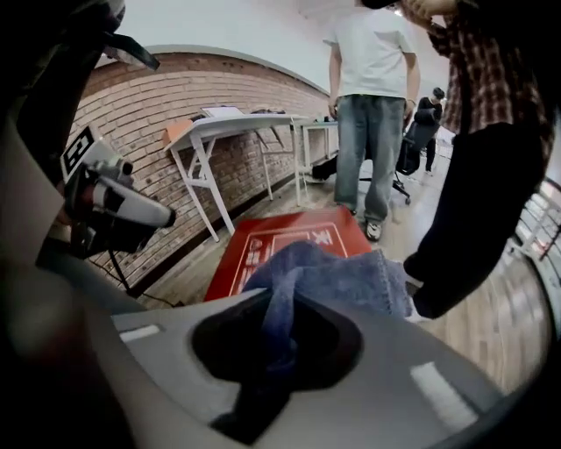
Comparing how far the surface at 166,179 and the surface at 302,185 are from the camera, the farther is the surface at 302,185.
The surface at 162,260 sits 78.8 cm from the camera.
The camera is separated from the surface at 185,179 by 69.5 cm.
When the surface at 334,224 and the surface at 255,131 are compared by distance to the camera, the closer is the surface at 334,224.
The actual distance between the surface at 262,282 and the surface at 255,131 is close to 118.8 cm.
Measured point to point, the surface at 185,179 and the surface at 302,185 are 134.9 cm apart.
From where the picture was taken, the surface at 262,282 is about 10.8 cm away.
